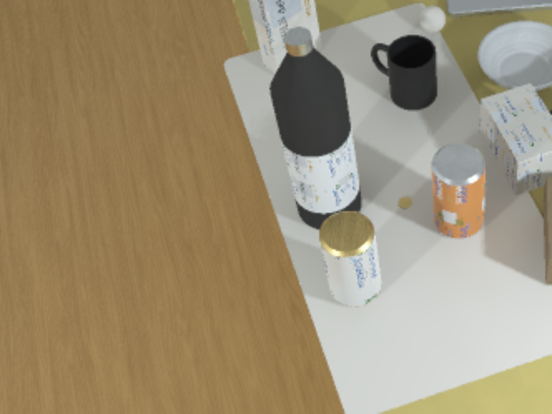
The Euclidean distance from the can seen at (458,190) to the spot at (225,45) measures 4.4 ft.
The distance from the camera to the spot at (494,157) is 4.3 ft.
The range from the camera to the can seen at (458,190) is 3.8 ft.
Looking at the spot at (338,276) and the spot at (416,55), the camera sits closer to the spot at (338,276).
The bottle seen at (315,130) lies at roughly 3.7 ft from the camera.
